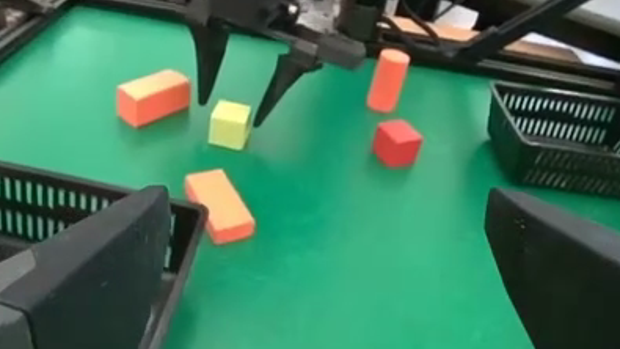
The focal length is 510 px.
In pixel coordinates, is x of the red block at (396, 137) minus x of the yellow-green block at (233, 113) negative or positive?

Positive.

Does the red block at (396, 137) sit sideways between the yellow-green block at (233, 113) and the image's right edge?

Yes.

